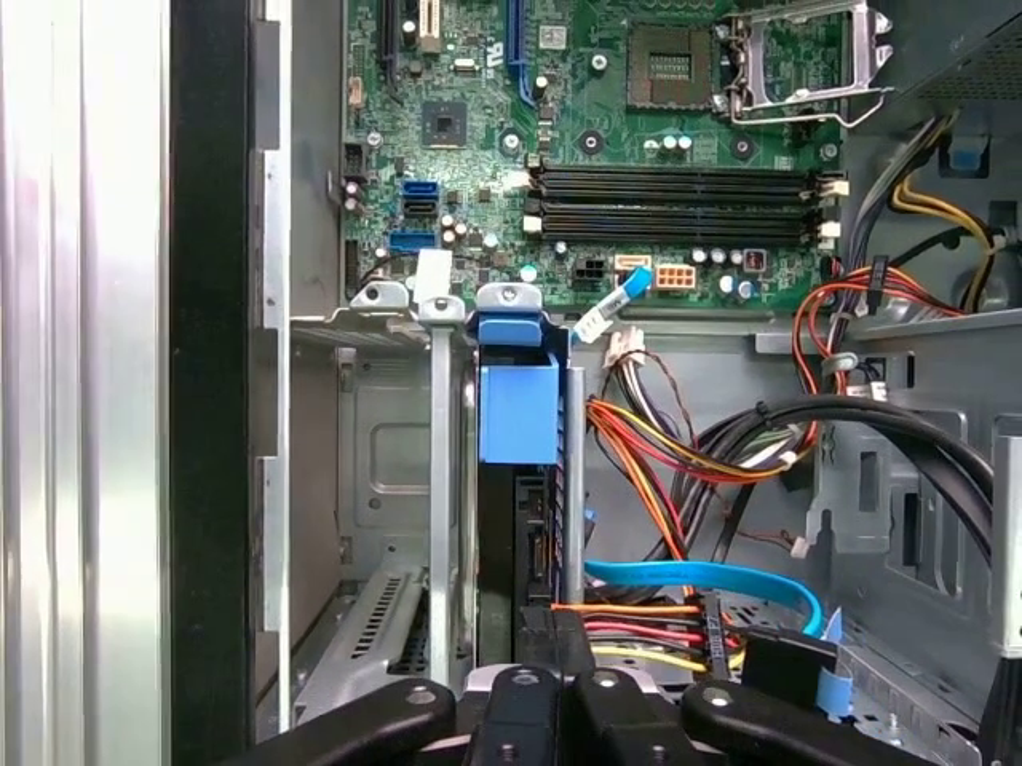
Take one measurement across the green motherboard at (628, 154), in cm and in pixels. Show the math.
Actual size ≈ 24.3 cm
Opposite edges: (345, 152), (839, 156)
Apparent size = √((839 − 345)² + (156 − 152)²) = 494 px
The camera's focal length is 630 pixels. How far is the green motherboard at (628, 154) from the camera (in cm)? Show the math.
Distance = focal length × actual size / apparent size = 630 × 24.3 / 494 = 31.0 cm
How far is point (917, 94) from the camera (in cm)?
28.0
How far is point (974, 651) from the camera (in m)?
0.225
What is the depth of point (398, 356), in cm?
32.1
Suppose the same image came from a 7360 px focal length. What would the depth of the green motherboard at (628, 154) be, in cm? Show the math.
Distance = focal length × actual size / apparent size = 7360 × 24.3 / 494 = 362.0 cm
